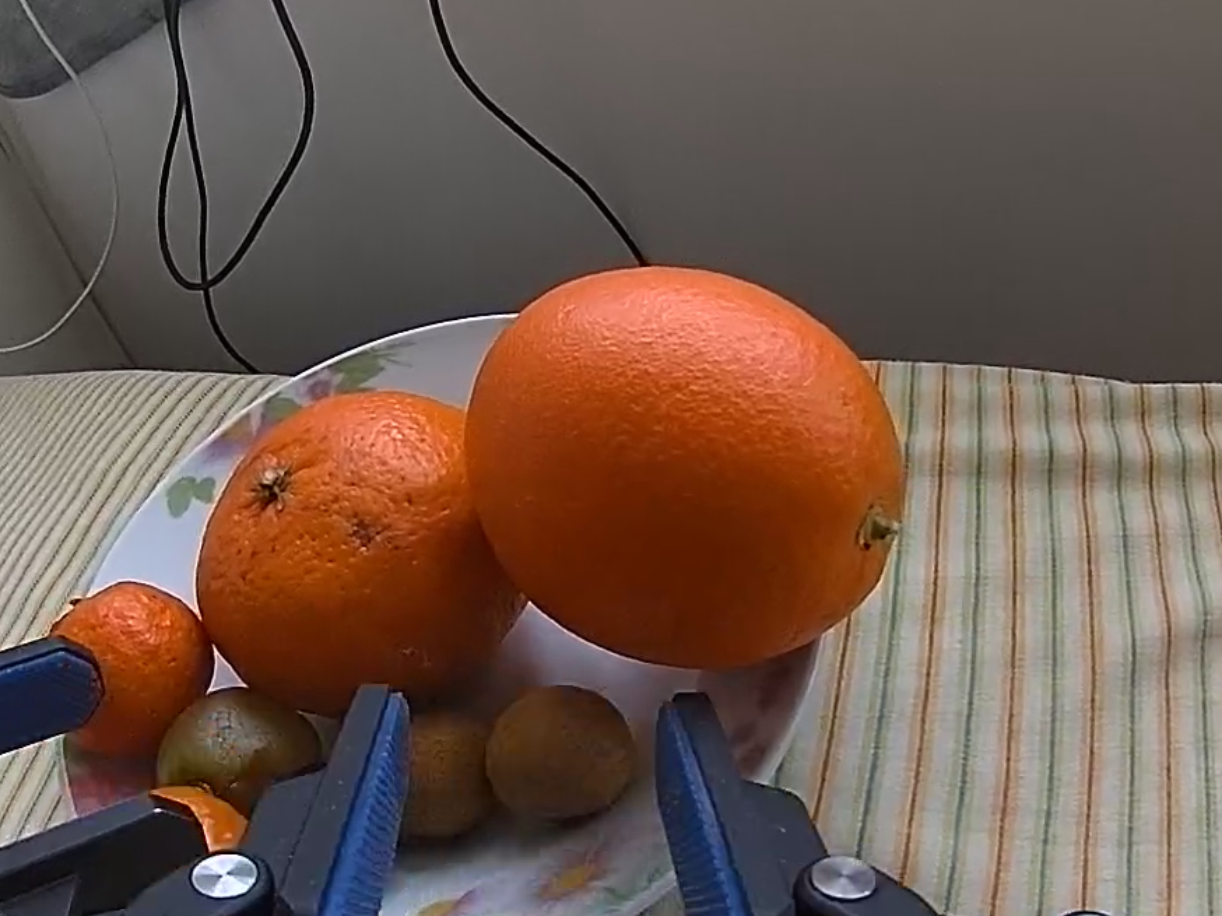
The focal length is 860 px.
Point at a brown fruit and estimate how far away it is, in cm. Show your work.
Location: (559, 751)
Edge pixels: (560, 685), (560, 821)
Size in pixels = 821 - 685 = 136 px
Actual size ~ 2.5 cm
Distance from the camera = focal length * actual size / size in pixels = 860 * 2.5 / 136 = 15.8 cm
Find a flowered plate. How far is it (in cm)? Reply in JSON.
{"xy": [513, 897], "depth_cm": 13.5}
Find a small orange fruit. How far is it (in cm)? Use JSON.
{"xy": [148, 645], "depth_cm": 16.1}
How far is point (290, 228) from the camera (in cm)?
45.0
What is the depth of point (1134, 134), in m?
0.259
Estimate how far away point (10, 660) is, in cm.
12.8
